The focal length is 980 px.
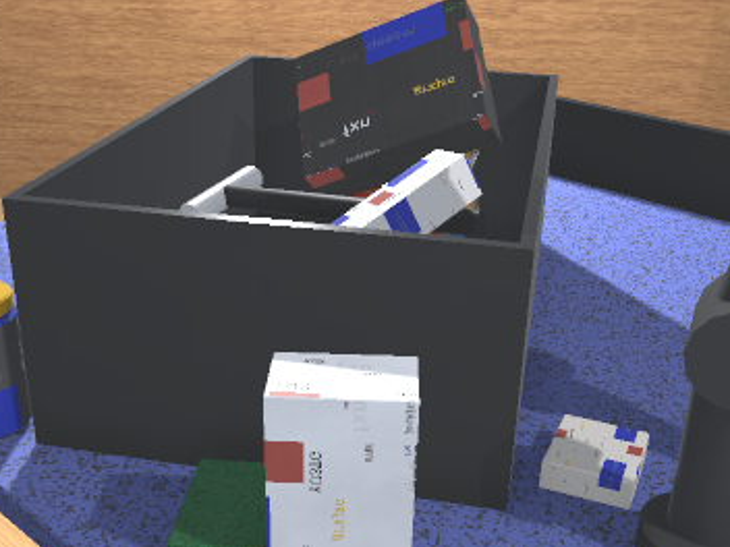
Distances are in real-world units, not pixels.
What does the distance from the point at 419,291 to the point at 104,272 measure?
24.4cm

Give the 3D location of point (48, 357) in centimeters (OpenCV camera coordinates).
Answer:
(-25.7, 6.8, 79.4)

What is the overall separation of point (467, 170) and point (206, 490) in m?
0.357

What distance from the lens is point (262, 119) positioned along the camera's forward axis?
4.281 feet

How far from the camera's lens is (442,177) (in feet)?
2.810

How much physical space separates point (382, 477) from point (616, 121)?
997 millimetres

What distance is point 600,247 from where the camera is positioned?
128.8 centimetres

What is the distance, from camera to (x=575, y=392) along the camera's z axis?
93.4cm

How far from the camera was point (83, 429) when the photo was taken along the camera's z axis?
815 millimetres

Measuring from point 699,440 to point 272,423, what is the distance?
0.936 feet

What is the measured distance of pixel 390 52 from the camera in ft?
3.491

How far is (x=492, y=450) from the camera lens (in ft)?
2.434

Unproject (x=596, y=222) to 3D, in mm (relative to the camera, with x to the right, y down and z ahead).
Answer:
(324, -71, 1376)

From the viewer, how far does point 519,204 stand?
1.277m

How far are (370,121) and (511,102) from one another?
26.9 centimetres

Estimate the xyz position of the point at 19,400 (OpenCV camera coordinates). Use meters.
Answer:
(-0.296, 0.109, 0.836)

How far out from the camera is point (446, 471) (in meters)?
0.757
